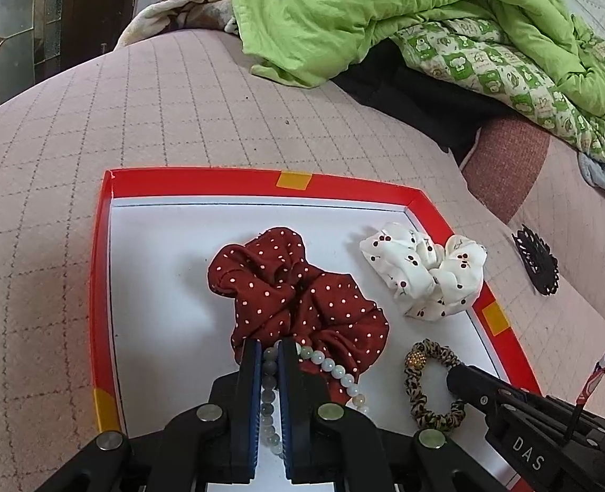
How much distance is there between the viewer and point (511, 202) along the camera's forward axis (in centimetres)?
45.9

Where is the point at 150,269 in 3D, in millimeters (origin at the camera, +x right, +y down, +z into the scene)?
(-81, 12, 159)

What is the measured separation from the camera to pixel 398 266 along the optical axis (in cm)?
19.3

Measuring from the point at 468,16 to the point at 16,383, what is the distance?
0.667 metres

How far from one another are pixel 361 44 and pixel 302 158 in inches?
9.95

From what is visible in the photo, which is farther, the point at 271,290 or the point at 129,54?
the point at 129,54

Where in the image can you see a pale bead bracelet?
[339,376]

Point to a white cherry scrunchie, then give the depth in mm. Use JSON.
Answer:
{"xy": [424, 270], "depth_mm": 190}

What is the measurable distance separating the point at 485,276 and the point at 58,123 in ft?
1.461

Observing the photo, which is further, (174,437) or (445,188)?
(445,188)

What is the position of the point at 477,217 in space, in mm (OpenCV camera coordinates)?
(241, -41, 400)

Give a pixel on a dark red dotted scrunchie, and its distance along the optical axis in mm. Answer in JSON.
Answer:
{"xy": [300, 302], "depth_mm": 151}

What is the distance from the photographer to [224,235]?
0.194 m

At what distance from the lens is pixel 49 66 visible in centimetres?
48.5

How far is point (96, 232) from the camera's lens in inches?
5.25

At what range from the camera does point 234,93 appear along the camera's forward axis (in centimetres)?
32.7

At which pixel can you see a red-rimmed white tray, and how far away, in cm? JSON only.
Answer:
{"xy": [194, 183], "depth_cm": 19.3}

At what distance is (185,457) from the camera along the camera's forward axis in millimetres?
57

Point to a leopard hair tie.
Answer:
[424, 387]

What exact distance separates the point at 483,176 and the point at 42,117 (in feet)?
1.958

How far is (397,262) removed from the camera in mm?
194

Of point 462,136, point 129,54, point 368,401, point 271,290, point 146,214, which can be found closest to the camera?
point 271,290
